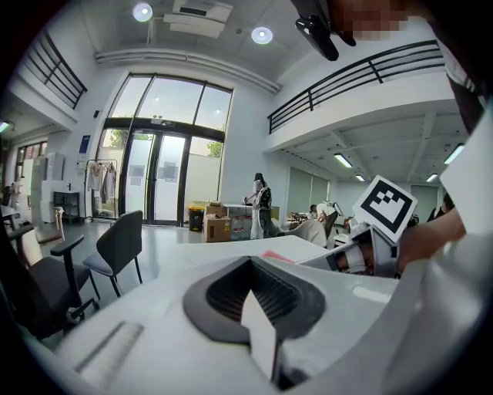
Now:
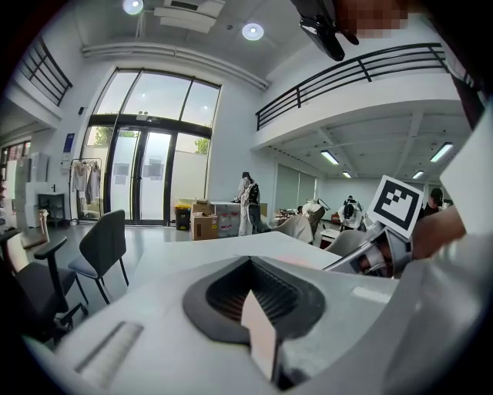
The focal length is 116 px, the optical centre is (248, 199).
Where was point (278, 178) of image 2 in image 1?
[290, 181]
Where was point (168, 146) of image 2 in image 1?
[182, 150]
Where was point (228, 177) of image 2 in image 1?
[241, 180]
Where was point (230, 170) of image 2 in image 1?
[243, 173]
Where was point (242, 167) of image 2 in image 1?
[255, 169]
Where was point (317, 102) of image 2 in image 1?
[329, 104]
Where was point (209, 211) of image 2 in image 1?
[222, 213]
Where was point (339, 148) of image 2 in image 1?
[352, 151]
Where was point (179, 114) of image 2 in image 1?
[192, 118]
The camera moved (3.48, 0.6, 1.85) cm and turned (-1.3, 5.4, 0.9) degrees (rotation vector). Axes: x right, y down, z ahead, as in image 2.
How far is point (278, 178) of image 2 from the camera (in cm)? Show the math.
Same point in image 1: (290, 181)
Lens distortion: small
With the camera's turn undone = (290, 181) rotated by (1.3, -5.4, -0.9) degrees = (278, 178)
Parallax in x = 278 − 278 = 0 px, too small to triangulate
Depth ≈ 385.4 cm
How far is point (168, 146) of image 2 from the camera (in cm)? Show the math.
Same point in image 1: (182, 150)
Lens distortion: too large to triangulate
Depth ≈ 229.6 cm
